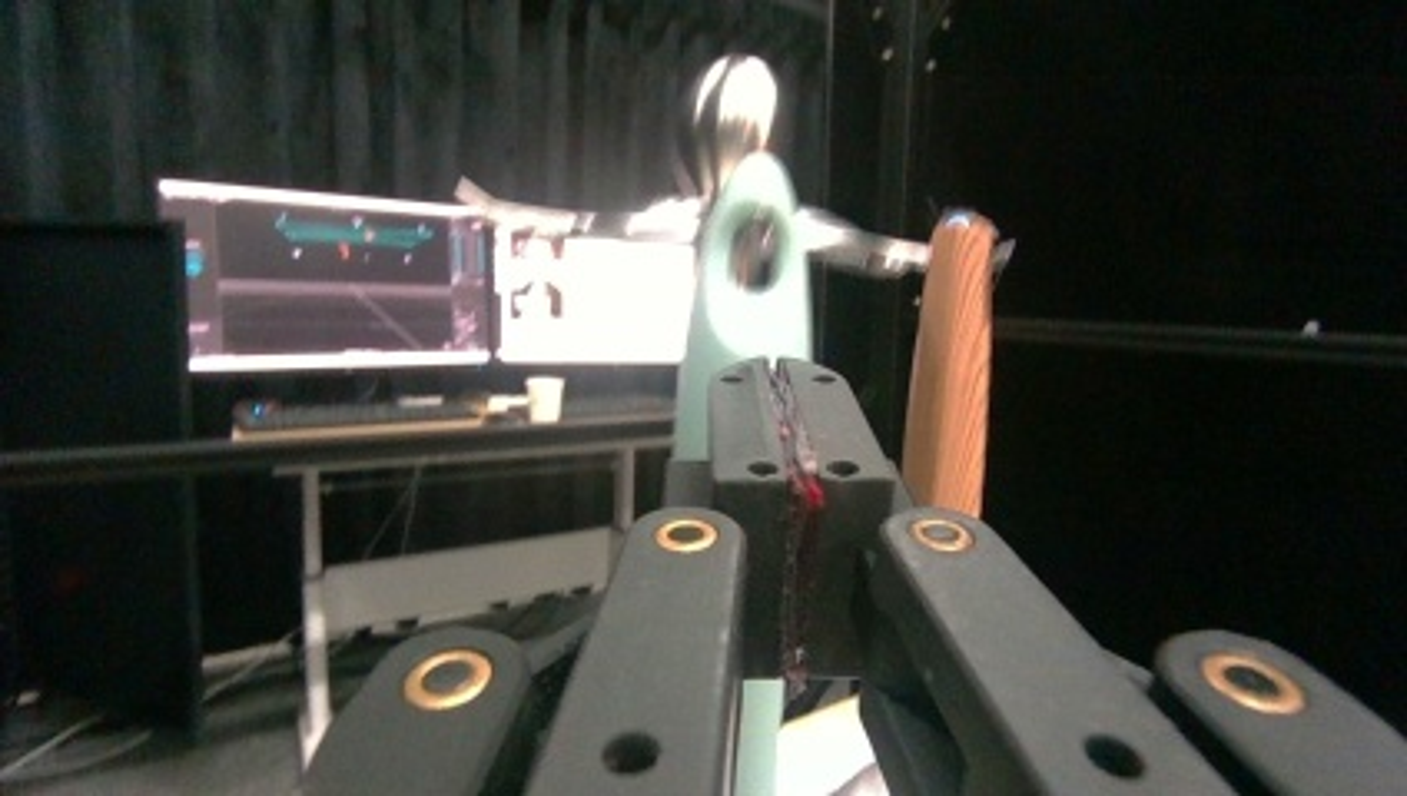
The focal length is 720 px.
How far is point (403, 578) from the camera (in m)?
1.63
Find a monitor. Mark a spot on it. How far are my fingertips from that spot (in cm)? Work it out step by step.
Where the fingertips would meet: pixel (765, 447), depth ≈ 11.4 cm
Monitor: pixel (333, 276), depth ≈ 144.0 cm
Ahead = object depth − fingertip depth = 144.0 − 11.4 = 132.6 cm
Right of the fingertips ≈ -75.3 cm
Down from the fingertips ≈ -25.3 cm
Straight-line distance = √(ahead² + right² + down²) = √(132.6² + (-75.3)² + (-25.3)²) = 154.6 cm
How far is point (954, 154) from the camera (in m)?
1.48
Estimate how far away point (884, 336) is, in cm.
156.6
